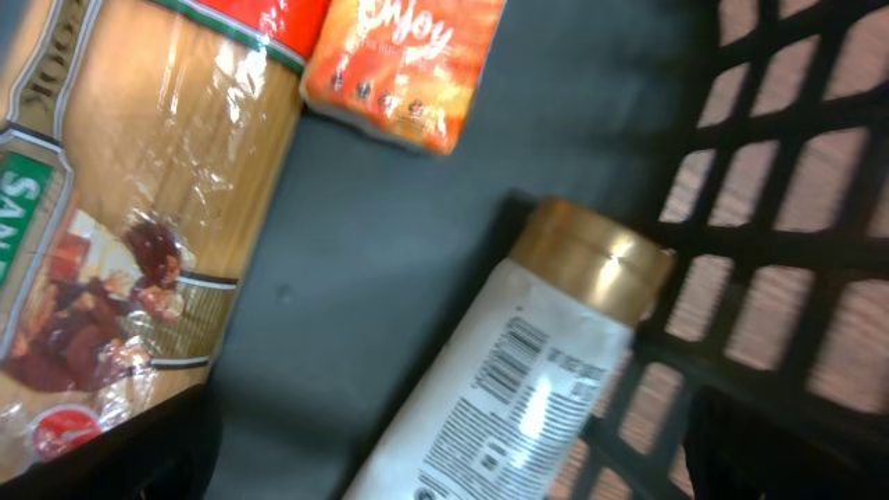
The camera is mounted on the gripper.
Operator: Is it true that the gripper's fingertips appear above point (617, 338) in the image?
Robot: No.
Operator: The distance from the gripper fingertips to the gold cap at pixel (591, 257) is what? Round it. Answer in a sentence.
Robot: Measured from the fingertips, the gold cap at pixel (591, 257) is 7 centimetres away.
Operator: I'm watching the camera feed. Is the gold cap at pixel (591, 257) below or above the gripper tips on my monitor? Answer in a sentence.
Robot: In the picture, the gold cap at pixel (591, 257) is above the gripper tips.
